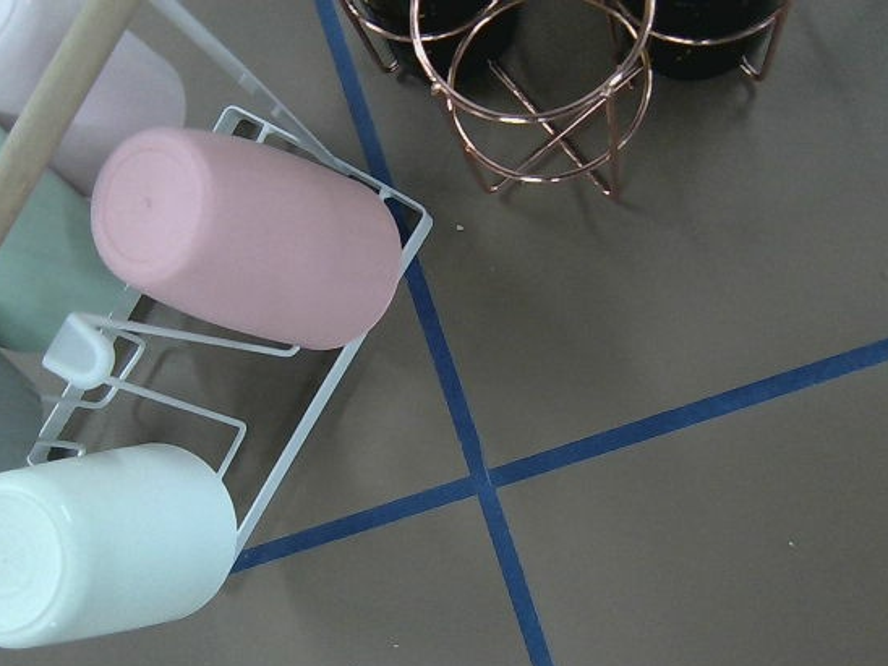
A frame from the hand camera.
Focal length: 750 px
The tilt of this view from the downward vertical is 16°.
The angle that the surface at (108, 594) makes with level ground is 83°.
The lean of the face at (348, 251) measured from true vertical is 19°.
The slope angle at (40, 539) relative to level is 2°.
